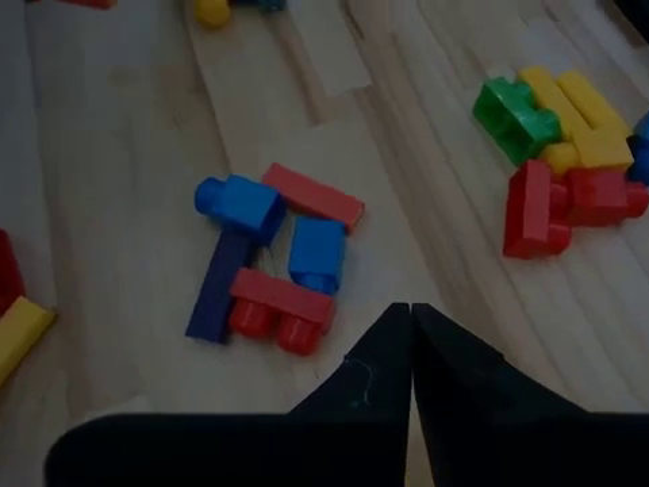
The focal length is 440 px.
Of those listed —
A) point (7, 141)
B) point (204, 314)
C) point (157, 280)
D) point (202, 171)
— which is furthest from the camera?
point (7, 141)

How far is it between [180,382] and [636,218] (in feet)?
1.100

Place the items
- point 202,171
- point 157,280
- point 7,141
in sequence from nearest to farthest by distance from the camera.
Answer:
point 157,280 → point 202,171 → point 7,141

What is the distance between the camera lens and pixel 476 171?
336mm

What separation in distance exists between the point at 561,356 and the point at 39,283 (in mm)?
364

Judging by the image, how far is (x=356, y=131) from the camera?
358mm

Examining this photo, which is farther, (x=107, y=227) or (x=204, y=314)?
(x=107, y=227)

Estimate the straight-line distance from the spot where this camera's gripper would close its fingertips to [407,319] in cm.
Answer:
1.6

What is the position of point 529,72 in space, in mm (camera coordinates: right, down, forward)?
(170, -142, 349)

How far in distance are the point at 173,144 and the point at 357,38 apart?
18.6 cm

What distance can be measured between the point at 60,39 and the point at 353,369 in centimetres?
47.1

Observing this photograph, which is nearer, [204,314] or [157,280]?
[204,314]

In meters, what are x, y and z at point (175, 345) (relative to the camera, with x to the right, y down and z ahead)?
(-0.098, 0.068, 0.304)

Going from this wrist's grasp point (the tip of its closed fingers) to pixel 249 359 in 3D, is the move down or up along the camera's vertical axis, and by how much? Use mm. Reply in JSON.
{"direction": "down", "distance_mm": 57}

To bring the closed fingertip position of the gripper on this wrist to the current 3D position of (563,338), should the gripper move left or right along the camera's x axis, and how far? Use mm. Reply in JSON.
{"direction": "right", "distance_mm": 139}

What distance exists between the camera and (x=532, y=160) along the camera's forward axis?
323 millimetres

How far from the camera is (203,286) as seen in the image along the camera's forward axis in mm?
303

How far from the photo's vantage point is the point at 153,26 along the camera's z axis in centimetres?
41.9

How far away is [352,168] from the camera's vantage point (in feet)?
1.131

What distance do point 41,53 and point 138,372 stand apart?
0.306m

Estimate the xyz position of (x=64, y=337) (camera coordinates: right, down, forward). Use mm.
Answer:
(-174, 63, 313)

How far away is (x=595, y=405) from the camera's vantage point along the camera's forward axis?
0.866 feet

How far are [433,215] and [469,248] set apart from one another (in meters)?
0.036

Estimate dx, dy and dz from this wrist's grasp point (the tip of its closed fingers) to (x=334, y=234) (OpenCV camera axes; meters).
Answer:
(-0.015, -0.025, 0.183)

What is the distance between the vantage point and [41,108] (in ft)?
1.282

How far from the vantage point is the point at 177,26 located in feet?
1.369

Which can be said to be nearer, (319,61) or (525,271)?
(525,271)
